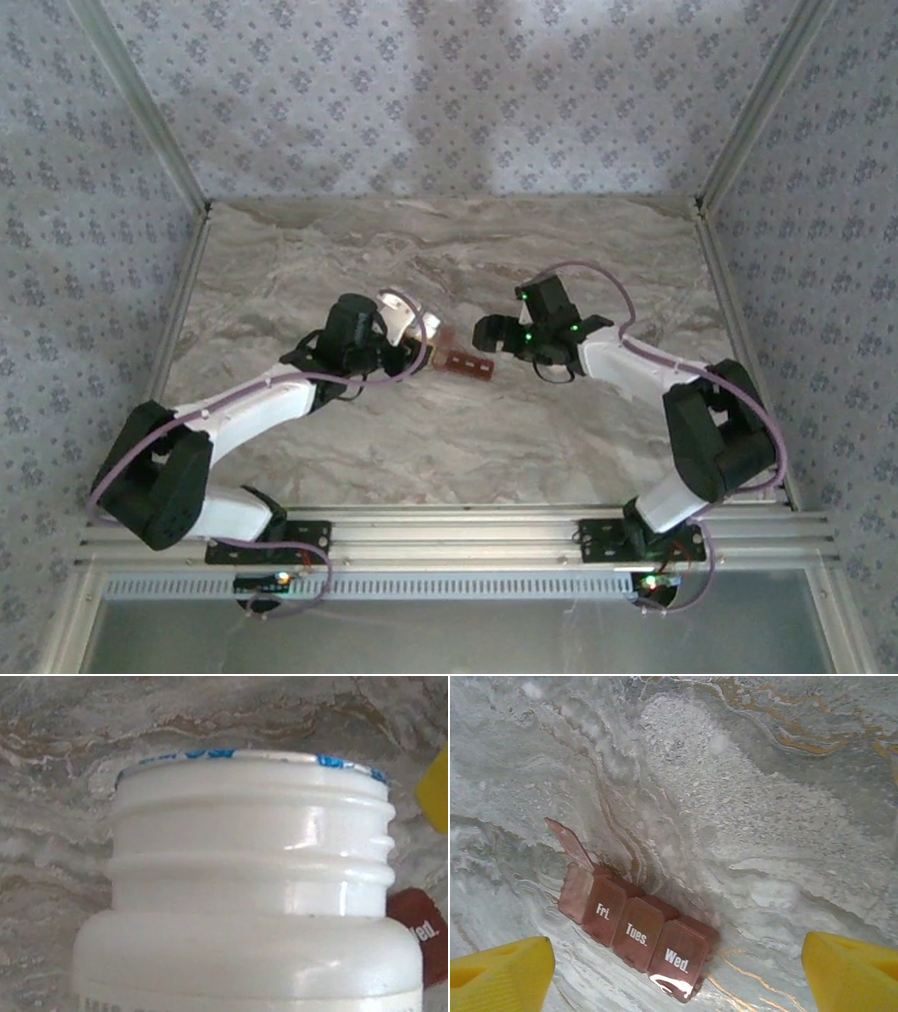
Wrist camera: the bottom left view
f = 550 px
1. does the white bottle @ (249, 1004) sit further than 2 cm away from the lens
Answer yes or no.
yes
2. So is pixel (195, 822) further from the camera than 11 cm, would you say? Answer yes or no.
no
3. distance camera pixel (126, 724)
Use centimetres.
29.1
4. How far does the camera sit from pixel (185, 713) (centimetres)?
29.9
5. In terms of depth, which comes first from the camera: pixel (56, 699) or pixel (53, 977)?
pixel (53, 977)
6. Are the camera and pixel (268, 732) separated by more than 50 cm? Answer yes or no.
no
